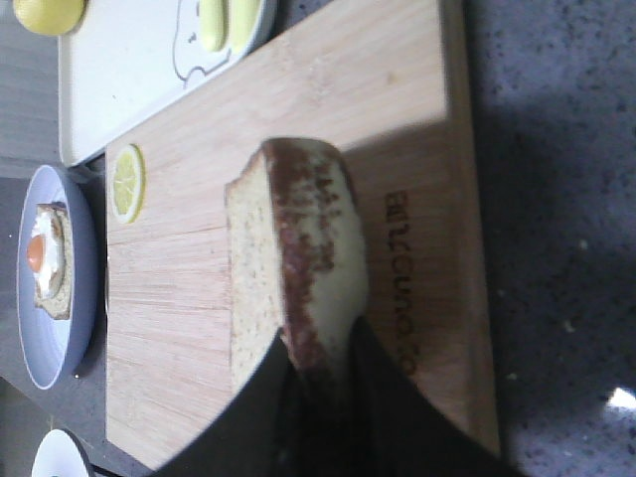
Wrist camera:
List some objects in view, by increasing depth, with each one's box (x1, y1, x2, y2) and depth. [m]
wooden cutting board: [106, 0, 498, 467]; 0.185 m
lemon slice: [109, 144, 145, 224]; 0.363 m
white tray: [59, 0, 277, 167]; 0.422 m
fried egg: [27, 206, 65, 299]; 0.482 m
white bowl: [17, 166, 98, 390]; 0.544 m

